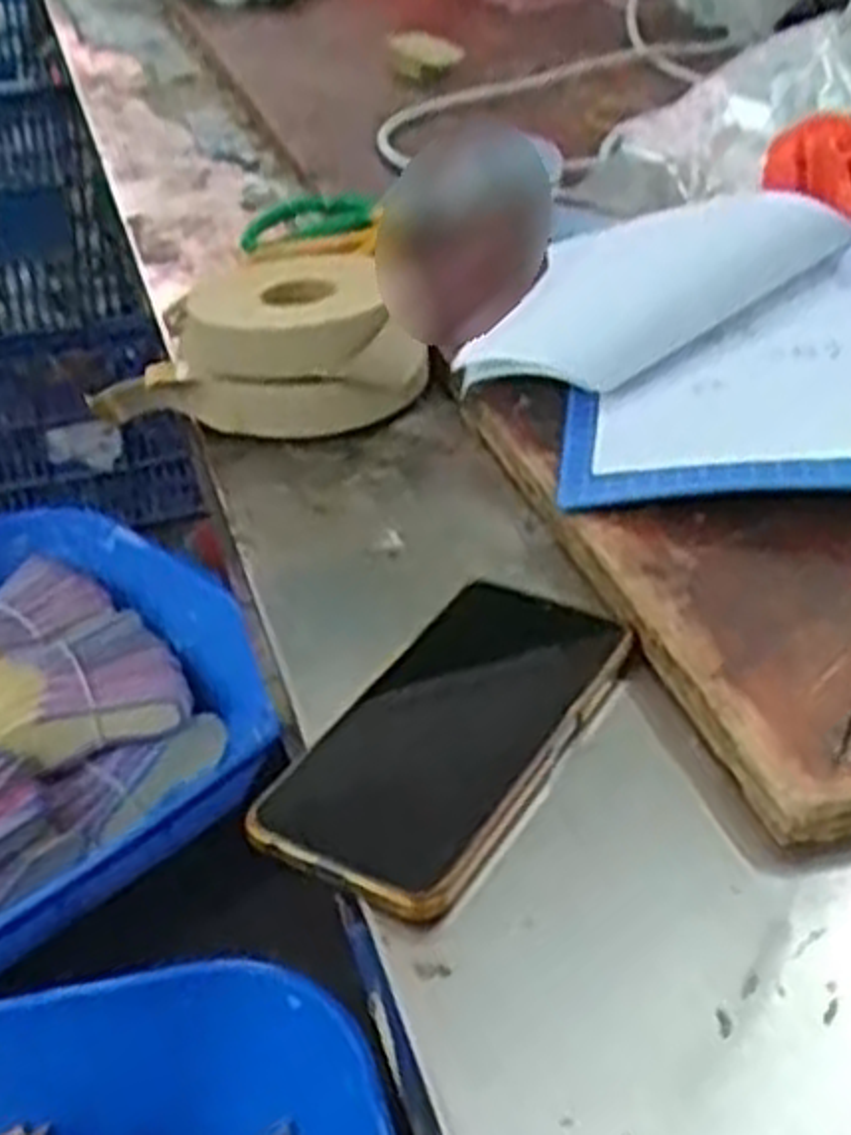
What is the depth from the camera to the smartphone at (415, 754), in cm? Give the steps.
Edges: (550, 601), (331, 884)
Real span across the line of sight ≈ 13.0 cm
Span in the image = √((550 - 331)² + (884 - 601)²) = 358 px
Focal length ≈ 1370 px
Depth = focal length · real span / span in the image = 1370 · 13.0 / 358 = 49.7 cm
